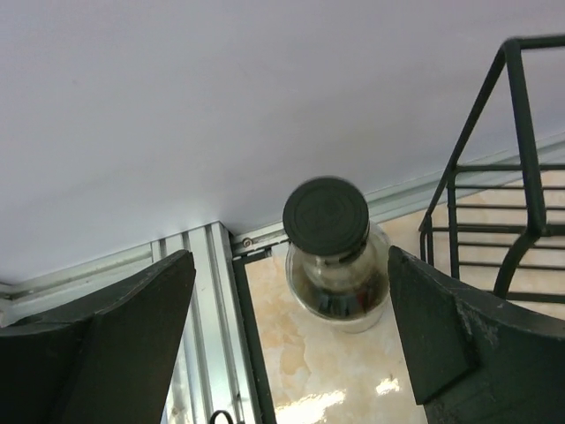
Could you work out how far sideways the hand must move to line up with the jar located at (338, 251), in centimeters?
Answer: 1.7 centimeters right
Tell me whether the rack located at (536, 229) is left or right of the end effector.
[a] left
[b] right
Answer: [b] right
